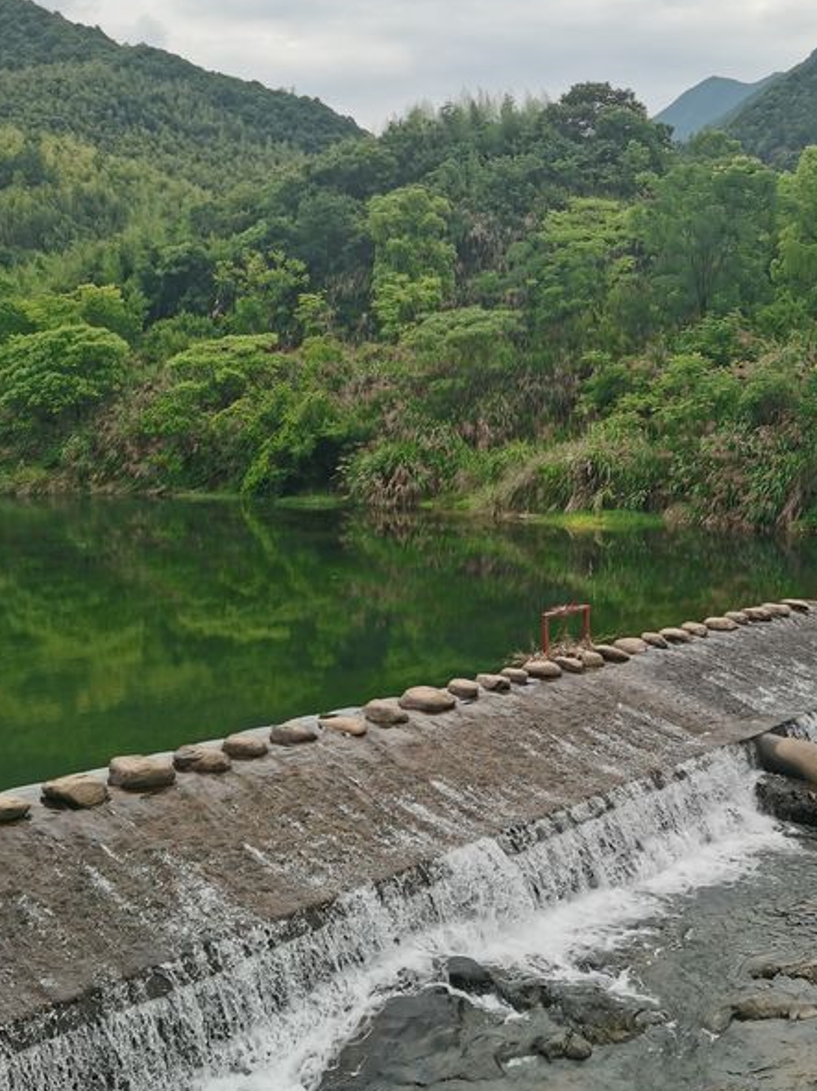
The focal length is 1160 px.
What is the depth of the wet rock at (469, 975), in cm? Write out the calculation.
Endpoints: (444, 967), (496, 985)
True span ≈ 36.9 cm
Span in pixels = √((496 - 444)² + (985 - 967)²) = 55 px
Depth = focal length · true span / span in pixels = 1160 · 36.9 / 55 = 778.3 cm
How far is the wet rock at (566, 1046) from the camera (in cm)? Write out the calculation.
Endpoints: (532, 1044), (592, 1045)
True span ≈ 36.5 cm
Span in pixels = √((592 - 532)² + (1045 - 1044)²) = 60 px
Depth = focal length · true span / span in pixels = 1160 · 36.5 / 60 = 705.7 cm
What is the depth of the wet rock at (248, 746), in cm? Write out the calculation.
Endpoints: (222, 750), (269, 743)
True span ≈ 38.7 cm
Span in pixels = √((269 - 222)² + (750 - 743)²) = 48 px
Depth = focal length · true span / span in pixels = 1160 · 38.7 / 48 = 935.2 cm
